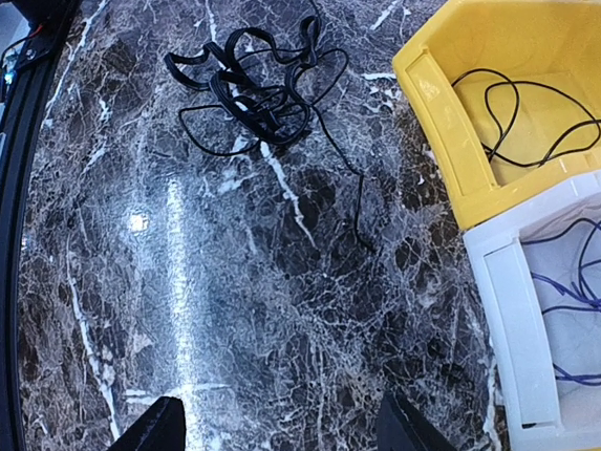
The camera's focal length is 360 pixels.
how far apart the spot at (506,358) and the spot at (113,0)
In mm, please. approximately 501 mm
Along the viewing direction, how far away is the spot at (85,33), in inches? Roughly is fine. approximately 13 in
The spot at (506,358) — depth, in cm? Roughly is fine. approximately 15 cm
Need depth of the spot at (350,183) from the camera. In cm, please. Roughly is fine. approximately 22 cm
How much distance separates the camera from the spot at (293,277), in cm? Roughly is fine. approximately 21 cm
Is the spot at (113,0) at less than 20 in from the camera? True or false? true
